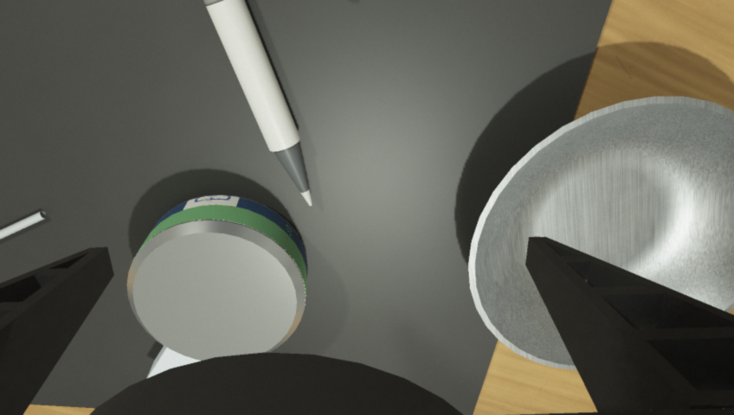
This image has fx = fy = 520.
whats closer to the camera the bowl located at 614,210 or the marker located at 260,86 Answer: the marker
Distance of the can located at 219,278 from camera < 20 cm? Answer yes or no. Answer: no
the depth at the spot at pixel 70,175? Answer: 25.3 cm
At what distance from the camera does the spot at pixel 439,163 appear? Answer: 26.1 cm
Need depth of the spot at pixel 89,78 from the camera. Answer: 23.2 cm
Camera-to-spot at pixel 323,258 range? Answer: 28.3 cm
